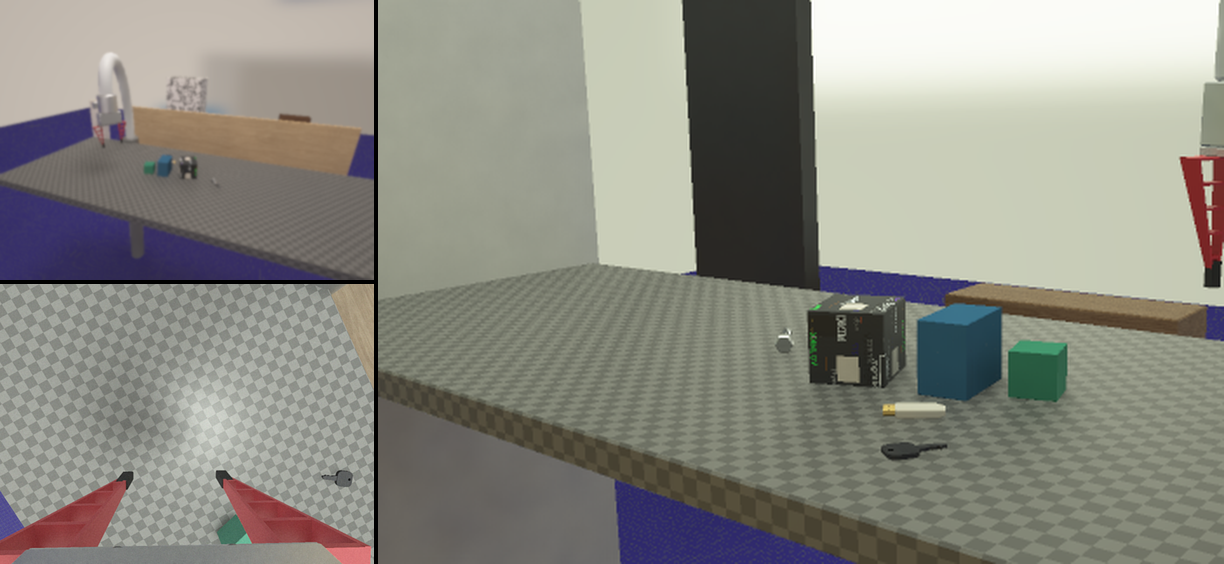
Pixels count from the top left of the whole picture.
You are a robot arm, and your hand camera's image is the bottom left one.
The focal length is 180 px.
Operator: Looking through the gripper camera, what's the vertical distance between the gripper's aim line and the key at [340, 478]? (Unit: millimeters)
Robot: Down by 47mm
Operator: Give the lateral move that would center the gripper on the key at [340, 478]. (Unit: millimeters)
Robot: Right by 238mm
